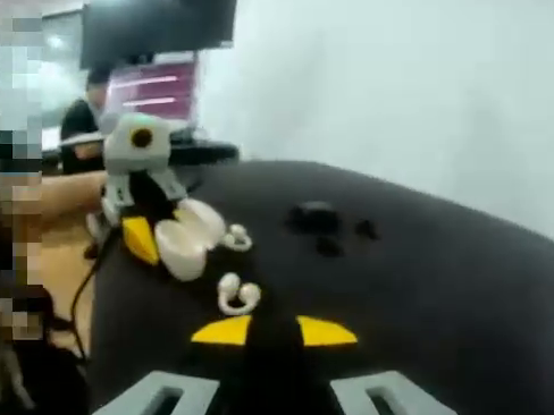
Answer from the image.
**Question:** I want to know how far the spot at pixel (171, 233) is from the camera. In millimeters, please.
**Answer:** Approximately 171 mm.

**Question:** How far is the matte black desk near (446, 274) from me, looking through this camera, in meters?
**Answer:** Roughly 0.187 m from the viewpoint.

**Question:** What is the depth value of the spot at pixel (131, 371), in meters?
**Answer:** The depth is 0.086 m.

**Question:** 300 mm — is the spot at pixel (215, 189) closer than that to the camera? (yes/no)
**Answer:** no

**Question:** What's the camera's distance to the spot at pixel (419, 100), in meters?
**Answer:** Around 0.524 m.

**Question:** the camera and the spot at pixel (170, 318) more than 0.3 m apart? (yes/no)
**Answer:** no

